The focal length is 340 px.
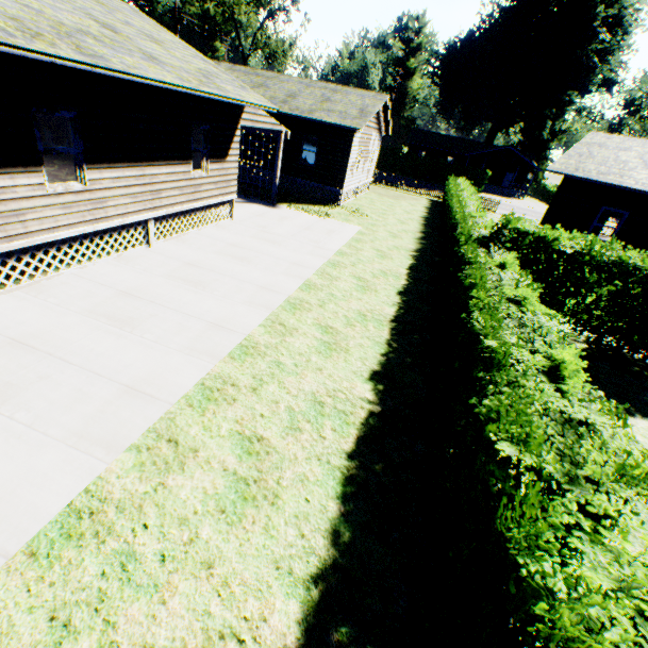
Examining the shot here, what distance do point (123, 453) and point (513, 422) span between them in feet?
16.2

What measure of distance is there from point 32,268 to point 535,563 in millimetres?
10051

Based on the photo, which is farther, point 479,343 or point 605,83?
point 605,83

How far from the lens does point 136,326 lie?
718cm

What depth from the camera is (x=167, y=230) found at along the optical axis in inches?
492

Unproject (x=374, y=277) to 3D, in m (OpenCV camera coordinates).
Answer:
(1.81, -1.70, 12.44)

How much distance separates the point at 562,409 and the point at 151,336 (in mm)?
6994

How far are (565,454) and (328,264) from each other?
1010cm

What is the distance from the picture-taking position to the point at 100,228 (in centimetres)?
874

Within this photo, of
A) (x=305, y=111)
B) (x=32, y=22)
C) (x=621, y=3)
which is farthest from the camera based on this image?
(x=621, y=3)

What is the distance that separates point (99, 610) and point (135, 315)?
18.3 feet

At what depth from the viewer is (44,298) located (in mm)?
7385

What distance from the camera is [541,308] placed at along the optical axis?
6.59 metres

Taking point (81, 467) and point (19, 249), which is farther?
point (19, 249)

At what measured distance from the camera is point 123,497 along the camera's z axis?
4.16 metres

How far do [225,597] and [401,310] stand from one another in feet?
27.6

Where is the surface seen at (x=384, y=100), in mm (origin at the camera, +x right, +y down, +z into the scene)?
(3891, -14375, 22192)

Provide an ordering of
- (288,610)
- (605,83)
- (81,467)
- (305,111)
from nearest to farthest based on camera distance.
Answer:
(288,610) → (81,467) → (305,111) → (605,83)

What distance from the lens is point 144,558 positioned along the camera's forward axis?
12.0 feet

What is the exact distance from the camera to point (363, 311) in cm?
990

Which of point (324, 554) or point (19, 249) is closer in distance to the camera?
point (324, 554)

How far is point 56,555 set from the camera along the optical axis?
352cm

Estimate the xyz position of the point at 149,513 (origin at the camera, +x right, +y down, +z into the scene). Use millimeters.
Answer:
(-2116, 2296, 4062)
